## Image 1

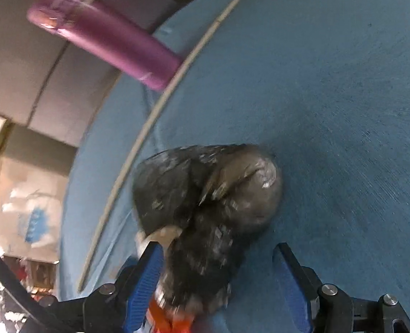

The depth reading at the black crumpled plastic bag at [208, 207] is 11.6 cm.
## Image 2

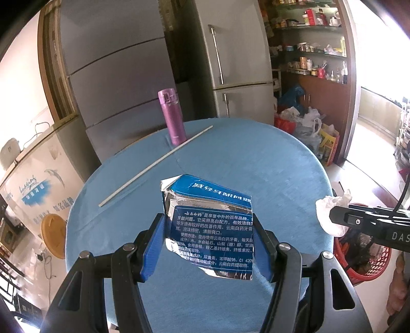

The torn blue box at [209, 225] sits 10.8 cm from the camera.
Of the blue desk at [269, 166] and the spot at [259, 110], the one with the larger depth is the spot at [259, 110].
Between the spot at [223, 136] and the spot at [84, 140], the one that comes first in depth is the spot at [223, 136].
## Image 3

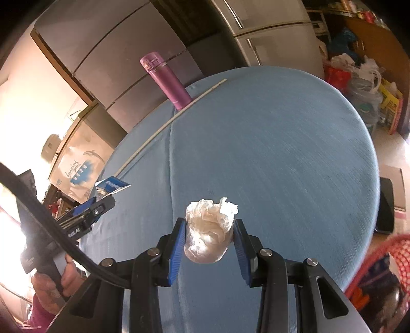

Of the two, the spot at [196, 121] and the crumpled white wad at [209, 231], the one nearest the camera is the crumpled white wad at [209, 231].
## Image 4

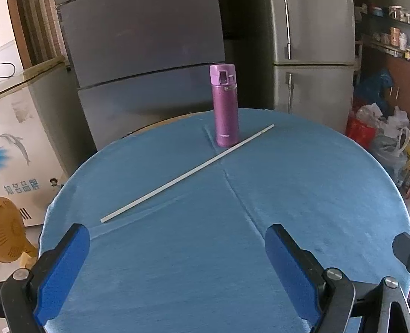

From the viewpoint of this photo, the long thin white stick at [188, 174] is 54.5 cm away.
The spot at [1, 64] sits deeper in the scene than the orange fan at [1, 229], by 22.0 cm.
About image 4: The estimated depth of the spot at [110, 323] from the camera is 26.9 cm.
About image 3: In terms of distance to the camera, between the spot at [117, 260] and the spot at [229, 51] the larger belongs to the spot at [229, 51].
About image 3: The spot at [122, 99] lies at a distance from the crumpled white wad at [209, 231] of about 88.1 cm.
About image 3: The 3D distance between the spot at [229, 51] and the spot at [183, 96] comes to 94.1 cm.
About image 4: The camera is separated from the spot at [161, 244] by 39.2 cm.
